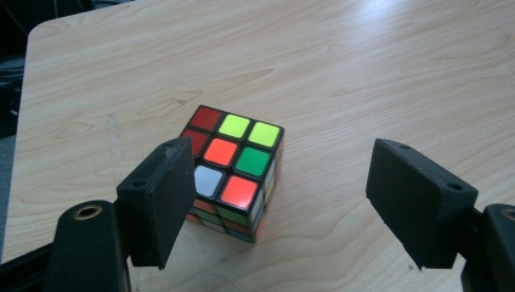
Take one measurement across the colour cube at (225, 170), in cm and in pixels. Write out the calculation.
Real size: about 7.2 cm
Edge pixels: (210, 227), (240, 116)
Size in the image = sqrt((240 - 210)^2 + (227 - 116)^2) = 115 px
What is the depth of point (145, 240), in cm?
7.0
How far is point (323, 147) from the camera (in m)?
0.208
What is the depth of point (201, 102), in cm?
23.9
